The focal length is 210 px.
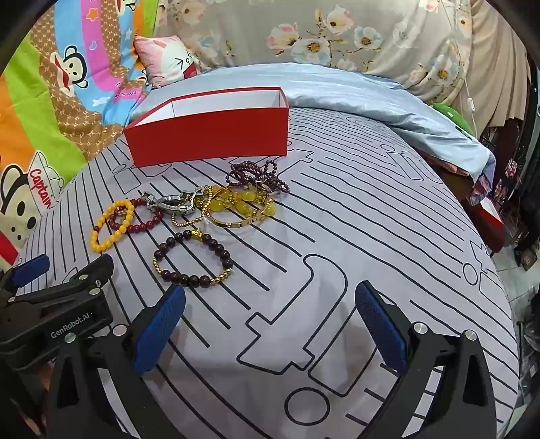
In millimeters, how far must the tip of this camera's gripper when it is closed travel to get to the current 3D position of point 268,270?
20

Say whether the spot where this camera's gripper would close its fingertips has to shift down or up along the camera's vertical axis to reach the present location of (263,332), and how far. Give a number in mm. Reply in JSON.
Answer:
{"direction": "down", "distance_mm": 28}

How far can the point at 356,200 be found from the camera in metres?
0.20

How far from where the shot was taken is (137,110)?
43.2 cm

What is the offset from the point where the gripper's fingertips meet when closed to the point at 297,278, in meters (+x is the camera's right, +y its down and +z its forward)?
(0.018, -0.001, 0.014)

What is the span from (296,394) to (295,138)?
0.31 metres

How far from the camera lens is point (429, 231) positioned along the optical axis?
0.17 meters

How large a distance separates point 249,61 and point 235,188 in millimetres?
1180

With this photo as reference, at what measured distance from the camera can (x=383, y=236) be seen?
6.59 inches

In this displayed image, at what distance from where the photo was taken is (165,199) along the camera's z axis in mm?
183

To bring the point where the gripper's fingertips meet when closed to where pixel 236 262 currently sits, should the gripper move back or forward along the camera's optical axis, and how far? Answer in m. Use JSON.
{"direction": "forward", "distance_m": 0.024}

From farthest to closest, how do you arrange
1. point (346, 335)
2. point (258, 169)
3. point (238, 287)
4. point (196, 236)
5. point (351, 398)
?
point (258, 169)
point (196, 236)
point (238, 287)
point (346, 335)
point (351, 398)

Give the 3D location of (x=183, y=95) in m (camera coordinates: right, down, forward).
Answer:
(-0.257, -0.388, 0.484)

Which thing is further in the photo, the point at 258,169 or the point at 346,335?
the point at 258,169

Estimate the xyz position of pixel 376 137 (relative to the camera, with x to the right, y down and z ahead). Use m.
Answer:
(0.193, -0.165, 0.323)

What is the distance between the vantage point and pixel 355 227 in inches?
6.88

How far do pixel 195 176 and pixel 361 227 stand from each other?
0.624 ft

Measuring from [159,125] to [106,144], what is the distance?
34.0cm

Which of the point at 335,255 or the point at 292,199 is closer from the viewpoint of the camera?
the point at 335,255

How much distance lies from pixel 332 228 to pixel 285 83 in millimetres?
577

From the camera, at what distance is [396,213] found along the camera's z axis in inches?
7.32

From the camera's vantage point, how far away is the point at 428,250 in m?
0.15

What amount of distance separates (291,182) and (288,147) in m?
0.09

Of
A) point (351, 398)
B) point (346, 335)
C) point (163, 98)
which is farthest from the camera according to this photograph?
point (163, 98)

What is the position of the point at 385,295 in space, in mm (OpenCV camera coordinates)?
(82, 49, 129)

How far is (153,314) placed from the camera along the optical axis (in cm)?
7.8
